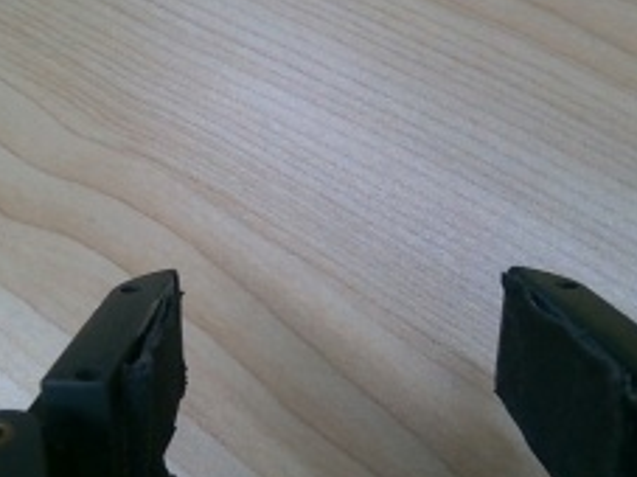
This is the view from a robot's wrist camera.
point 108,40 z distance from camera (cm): 17
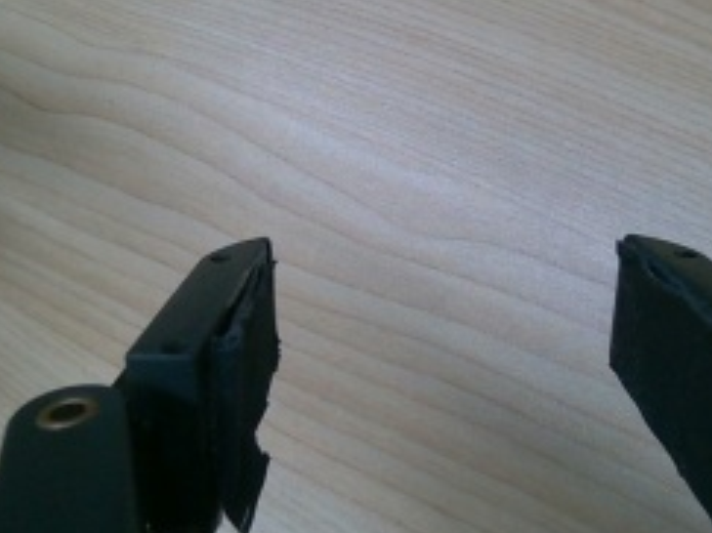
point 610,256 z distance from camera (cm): 16
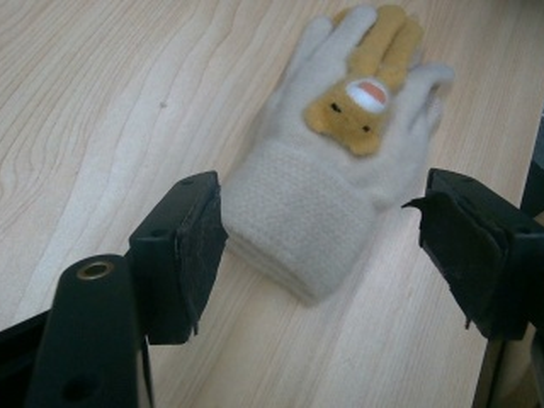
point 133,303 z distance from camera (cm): 7
